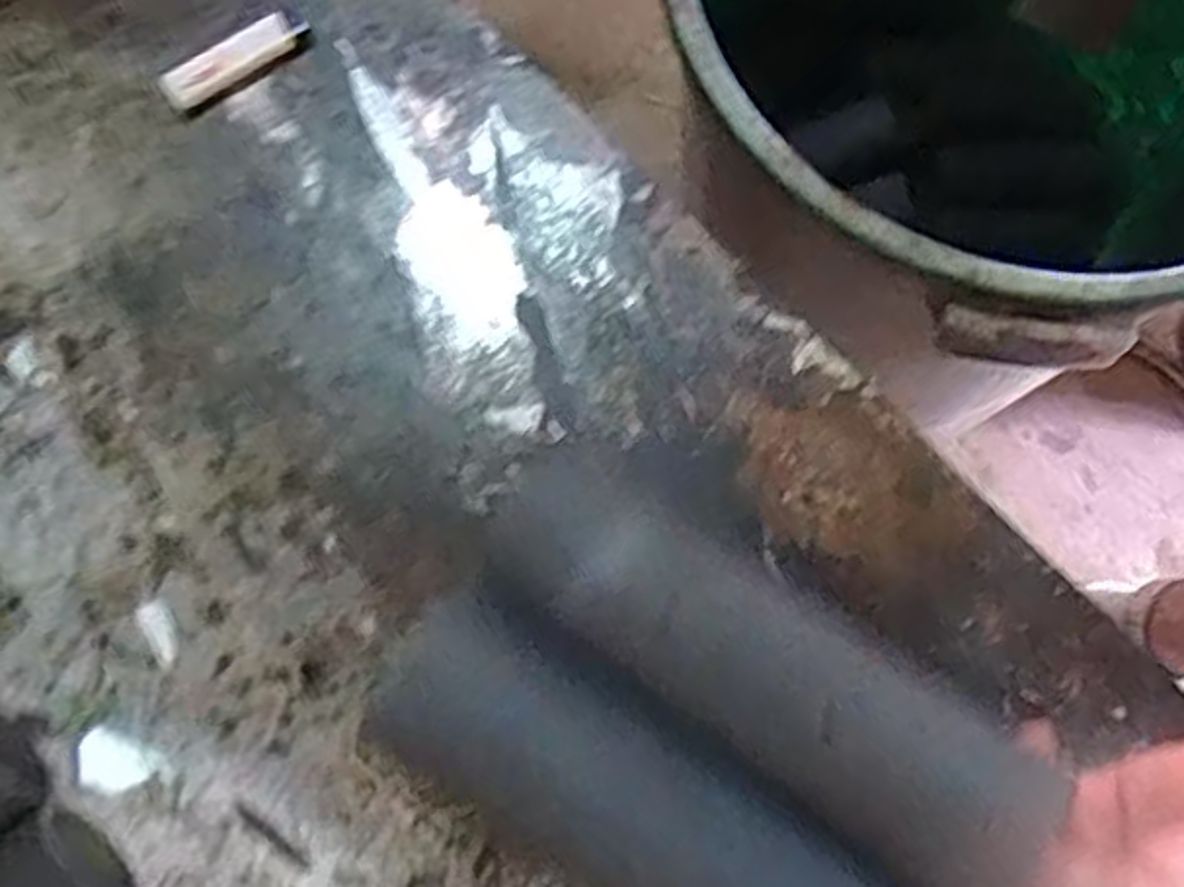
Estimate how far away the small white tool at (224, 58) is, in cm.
58.5
